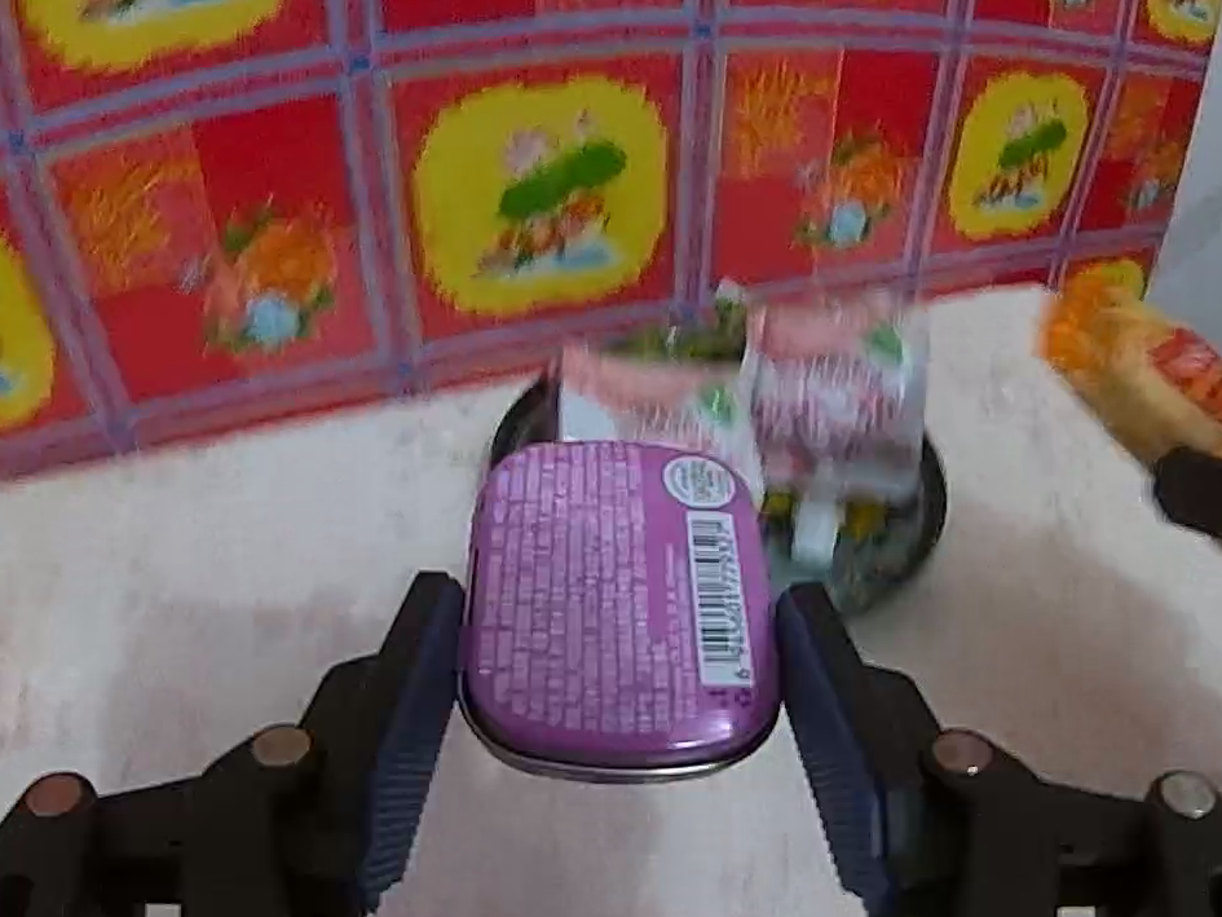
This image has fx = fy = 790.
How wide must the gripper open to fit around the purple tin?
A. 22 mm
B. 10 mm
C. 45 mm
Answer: C. 45 mm
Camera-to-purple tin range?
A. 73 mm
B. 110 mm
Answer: B. 110 mm
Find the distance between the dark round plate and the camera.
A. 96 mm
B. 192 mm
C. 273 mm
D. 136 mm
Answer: C. 273 mm
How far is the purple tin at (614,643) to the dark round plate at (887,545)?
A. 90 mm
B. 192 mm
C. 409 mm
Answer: B. 192 mm
